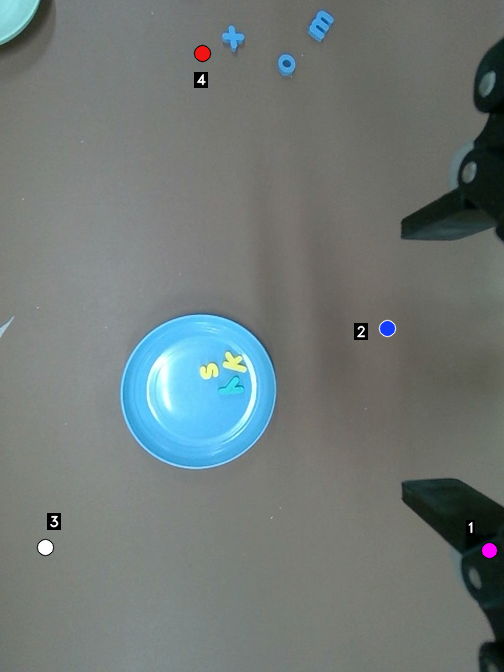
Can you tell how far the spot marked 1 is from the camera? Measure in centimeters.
Close to 9.7 cm.

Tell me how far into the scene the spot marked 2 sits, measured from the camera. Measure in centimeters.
Estimated at 59.0 cm.

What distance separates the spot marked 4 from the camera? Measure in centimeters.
Approximately 53.4 cm.

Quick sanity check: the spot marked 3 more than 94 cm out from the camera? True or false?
False.

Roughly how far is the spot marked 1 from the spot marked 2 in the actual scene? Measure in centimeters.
Estimated: 51.4 cm.

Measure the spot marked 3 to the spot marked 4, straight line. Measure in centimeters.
Straight line: 67.1 cm.

